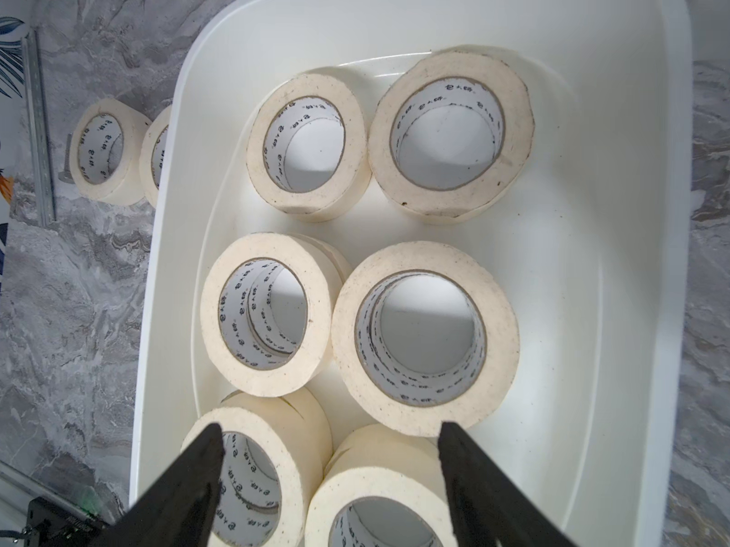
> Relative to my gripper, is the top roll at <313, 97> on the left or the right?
The lateral correction needed for the top roll at <313, 97> is to the left.
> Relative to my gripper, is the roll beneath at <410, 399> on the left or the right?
The lateral correction needed for the roll beneath at <410, 399> is to the right.
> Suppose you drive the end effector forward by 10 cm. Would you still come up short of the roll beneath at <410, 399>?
no
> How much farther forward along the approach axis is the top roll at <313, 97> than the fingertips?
To be level with the top roll at <313, 97>, the gripper must still advance 0.244 m.
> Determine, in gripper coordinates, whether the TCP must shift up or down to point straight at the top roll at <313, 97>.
In the gripper frame, pointing straight at the top roll at <313, 97> requires the gripper to move up.
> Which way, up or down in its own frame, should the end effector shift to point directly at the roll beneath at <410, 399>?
For pointing at the roll beneath at <410, 399>, the required vertical shift in the end effector's frame is down.
